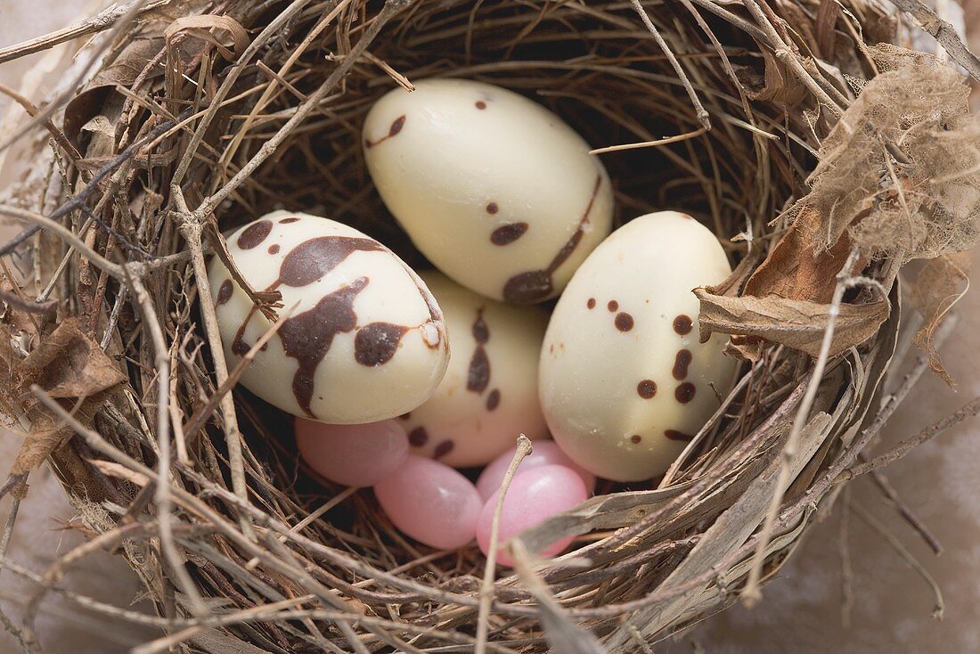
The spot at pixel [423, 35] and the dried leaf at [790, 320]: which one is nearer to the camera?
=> dried leaf at [790, 320]
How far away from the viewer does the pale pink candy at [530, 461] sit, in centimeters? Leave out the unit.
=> 24.0
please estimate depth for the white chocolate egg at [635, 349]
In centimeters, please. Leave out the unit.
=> 22.4
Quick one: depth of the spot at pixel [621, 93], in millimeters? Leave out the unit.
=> 254
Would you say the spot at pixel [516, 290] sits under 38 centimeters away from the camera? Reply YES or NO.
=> YES.
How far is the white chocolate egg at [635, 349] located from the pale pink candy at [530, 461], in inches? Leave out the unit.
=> 1.2
